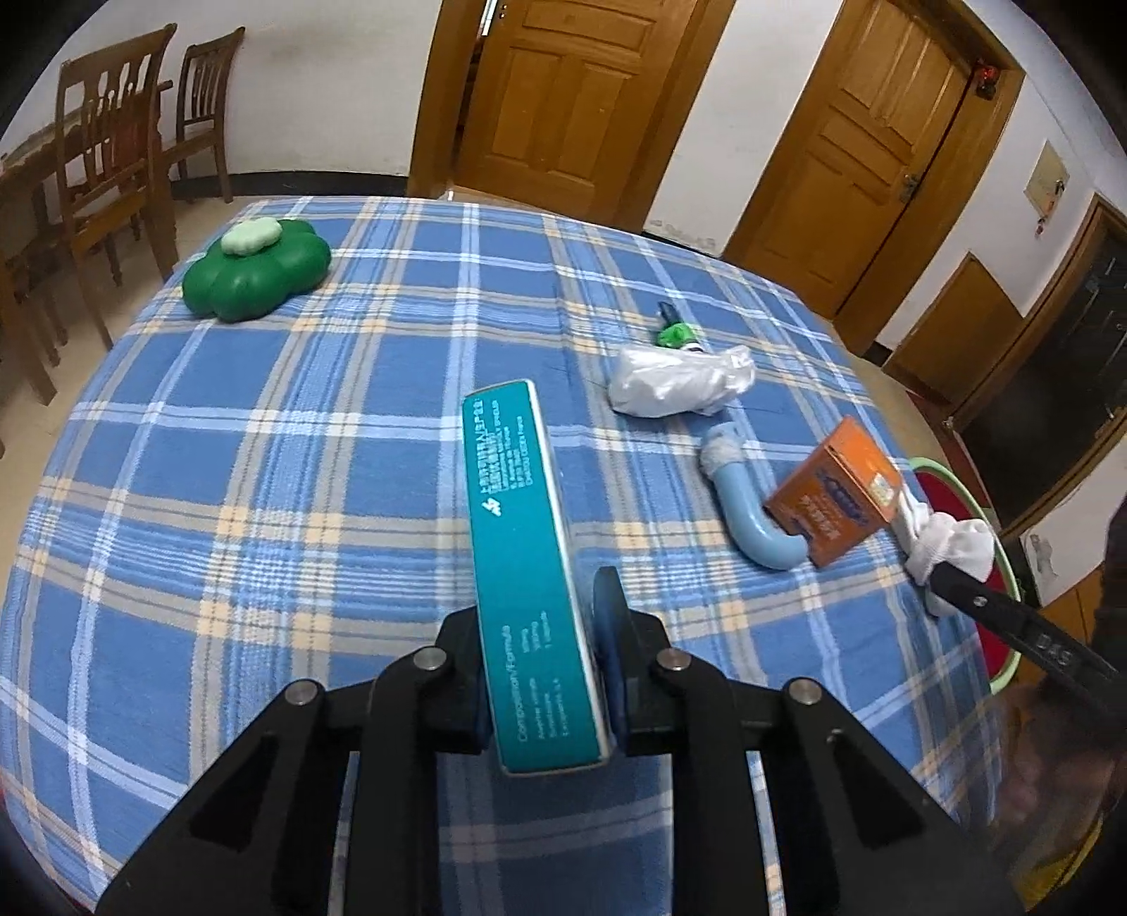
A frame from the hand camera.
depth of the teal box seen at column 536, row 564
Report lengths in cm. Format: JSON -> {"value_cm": 8.7}
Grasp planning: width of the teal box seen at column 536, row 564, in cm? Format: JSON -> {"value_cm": 2.0}
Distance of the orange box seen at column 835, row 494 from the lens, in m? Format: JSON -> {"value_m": 0.157}
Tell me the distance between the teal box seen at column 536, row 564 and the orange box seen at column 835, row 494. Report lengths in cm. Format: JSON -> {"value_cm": 14.2}
